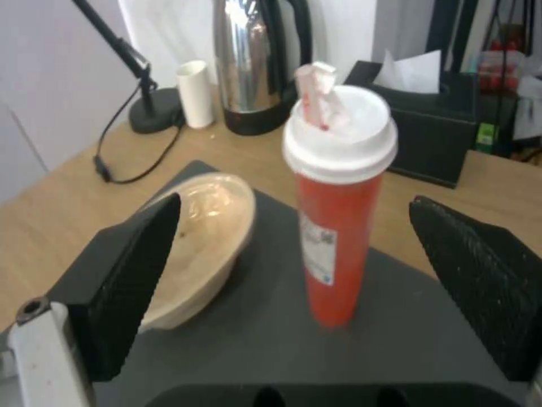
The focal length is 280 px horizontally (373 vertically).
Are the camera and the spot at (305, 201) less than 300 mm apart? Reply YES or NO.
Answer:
YES
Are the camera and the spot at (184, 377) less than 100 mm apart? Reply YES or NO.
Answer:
NO
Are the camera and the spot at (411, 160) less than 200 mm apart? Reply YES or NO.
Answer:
NO
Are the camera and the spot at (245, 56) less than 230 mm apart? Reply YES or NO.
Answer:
NO
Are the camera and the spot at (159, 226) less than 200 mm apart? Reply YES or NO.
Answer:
YES
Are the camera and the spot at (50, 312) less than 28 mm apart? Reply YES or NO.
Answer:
NO
